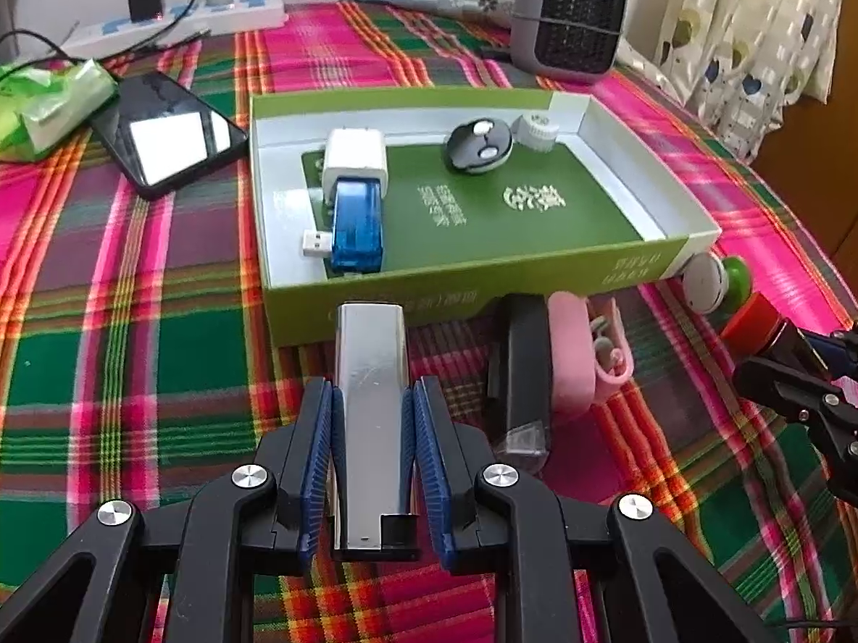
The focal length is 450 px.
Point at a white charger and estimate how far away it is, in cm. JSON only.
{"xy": [356, 160], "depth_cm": 21.7}
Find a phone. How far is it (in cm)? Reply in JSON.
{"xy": [171, 138], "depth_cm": 24.8}
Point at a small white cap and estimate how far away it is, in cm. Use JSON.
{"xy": [537, 131], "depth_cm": 26.5}
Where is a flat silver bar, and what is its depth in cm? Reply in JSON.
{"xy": [370, 384], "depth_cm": 12.1}
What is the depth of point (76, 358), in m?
0.157
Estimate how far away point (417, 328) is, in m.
0.180
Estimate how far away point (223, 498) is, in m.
0.070
